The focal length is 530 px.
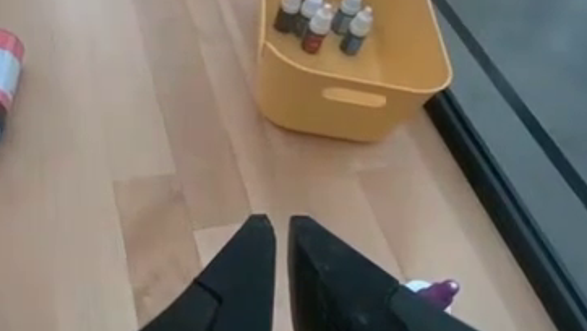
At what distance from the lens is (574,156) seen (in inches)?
74.19

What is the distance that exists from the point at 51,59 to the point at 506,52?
2.057 meters

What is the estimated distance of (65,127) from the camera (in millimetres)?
371

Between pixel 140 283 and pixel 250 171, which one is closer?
pixel 140 283

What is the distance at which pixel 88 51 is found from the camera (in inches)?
16.62

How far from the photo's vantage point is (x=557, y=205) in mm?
1713

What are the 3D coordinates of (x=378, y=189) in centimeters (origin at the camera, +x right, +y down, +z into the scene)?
(6.5, 1.8, 43.0)

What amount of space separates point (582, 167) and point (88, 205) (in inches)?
73.30

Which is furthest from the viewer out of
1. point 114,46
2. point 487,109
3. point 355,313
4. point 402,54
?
point 487,109

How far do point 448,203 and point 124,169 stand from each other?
258mm

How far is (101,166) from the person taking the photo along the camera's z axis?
0.361 m

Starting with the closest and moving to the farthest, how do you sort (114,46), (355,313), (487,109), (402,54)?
1. (355,313)
2. (114,46)
3. (402,54)
4. (487,109)

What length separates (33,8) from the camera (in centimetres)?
43.1

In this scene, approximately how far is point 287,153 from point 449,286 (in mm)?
196

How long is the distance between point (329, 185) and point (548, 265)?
0.563 ft

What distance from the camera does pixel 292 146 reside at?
0.429 meters

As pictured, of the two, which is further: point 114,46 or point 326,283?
point 114,46

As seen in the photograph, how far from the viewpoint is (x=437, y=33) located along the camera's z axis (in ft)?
1.474

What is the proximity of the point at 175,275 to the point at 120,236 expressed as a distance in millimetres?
45

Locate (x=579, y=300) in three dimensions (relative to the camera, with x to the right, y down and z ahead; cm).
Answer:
(20.5, 9.8, 41.2)

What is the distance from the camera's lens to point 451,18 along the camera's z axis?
2.209m

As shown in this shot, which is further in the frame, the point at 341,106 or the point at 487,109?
the point at 487,109

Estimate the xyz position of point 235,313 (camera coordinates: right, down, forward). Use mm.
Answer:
(-7, 19, 66)
